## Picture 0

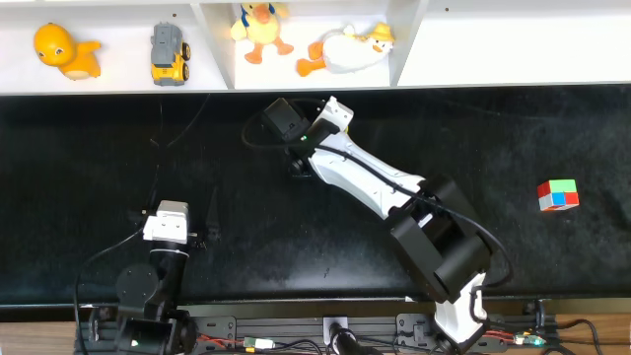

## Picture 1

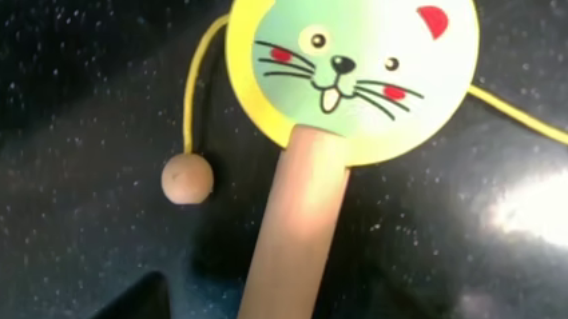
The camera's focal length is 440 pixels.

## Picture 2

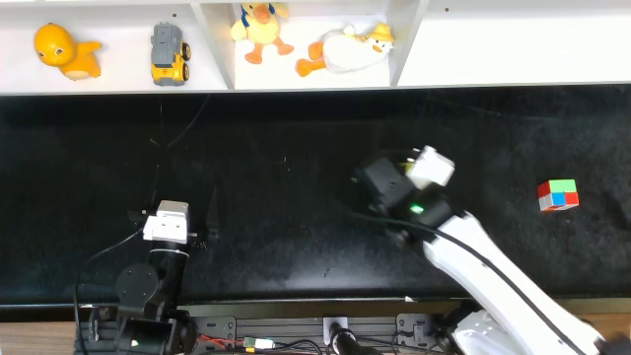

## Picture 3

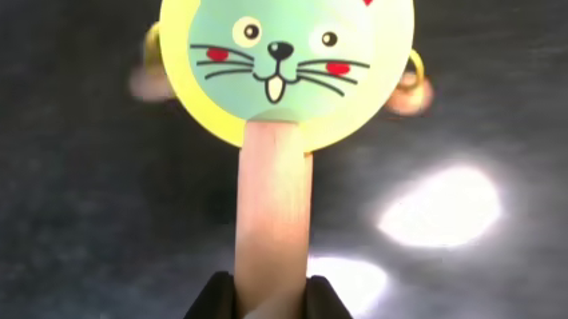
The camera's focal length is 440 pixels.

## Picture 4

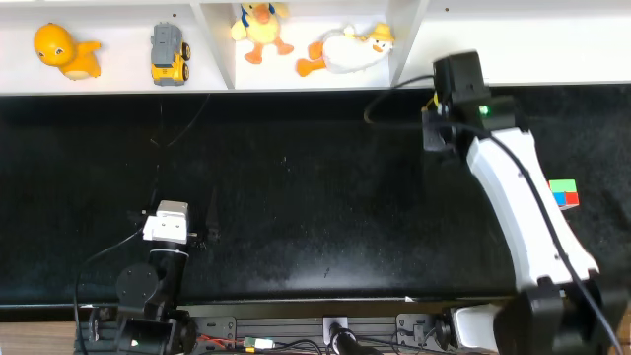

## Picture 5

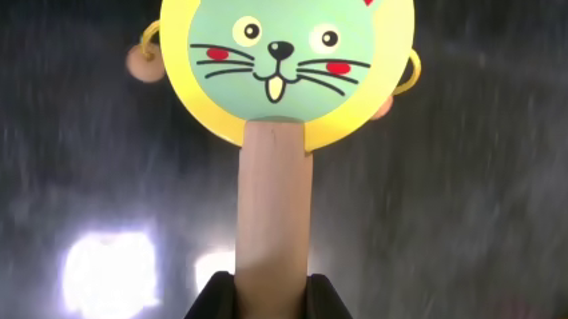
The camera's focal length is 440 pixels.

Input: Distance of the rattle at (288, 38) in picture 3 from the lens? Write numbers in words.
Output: Eighty-seven millimetres
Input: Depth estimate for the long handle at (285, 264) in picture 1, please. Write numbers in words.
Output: Eighty-six millimetres
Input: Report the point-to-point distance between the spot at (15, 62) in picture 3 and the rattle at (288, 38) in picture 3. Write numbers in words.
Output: One hundred fifty-eight millimetres
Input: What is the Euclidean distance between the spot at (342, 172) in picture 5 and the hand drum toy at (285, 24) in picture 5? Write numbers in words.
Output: One hundred fifty-nine millimetres
